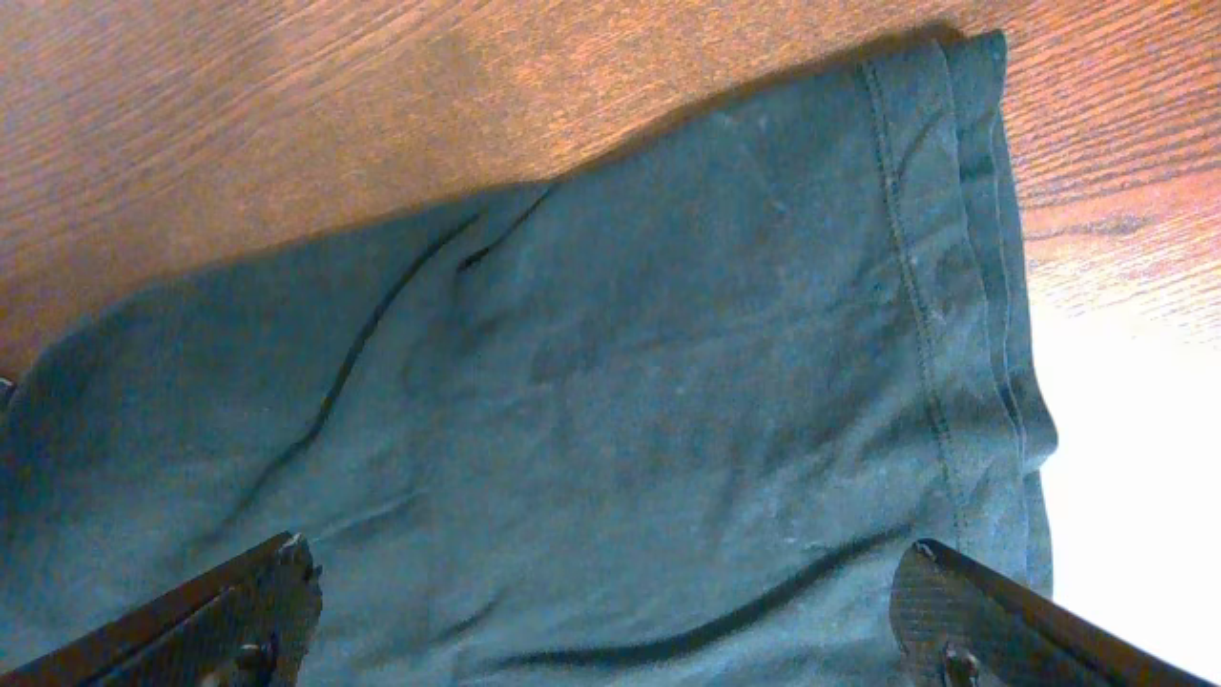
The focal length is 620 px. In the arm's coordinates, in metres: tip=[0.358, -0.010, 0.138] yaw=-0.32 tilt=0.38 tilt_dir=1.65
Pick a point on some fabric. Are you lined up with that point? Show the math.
Fabric: pixel (613, 399)
Going straight down, the gripper lands at: (664, 402)
Error right in the image ≈ -0.020 m
Error up in the image ≈ 0.001 m
Image right, in the arm's axes = (cos(yaw), sin(yaw)) = (cos(-0.32), sin(-0.32)) = (0.949, -0.315)
Image up, in the arm's axes = (-sin(yaw), cos(yaw)) = (0.315, 0.949)
Move = error right · image right + error up · image up = -0.020 · (0.949, -0.315) + 0.001 · (0.315, 0.949) = (-0.019, 0.007) m
Goal = tip + move = (0.358, -0.010) + (-0.019, 0.007) = (0.339, -0.003) m
Length of the move = √((-0.019)² + 0.007²) = 0.02025 m
Lined up (within 0.02 m)? 0.02025 ≥ 0.02, so no
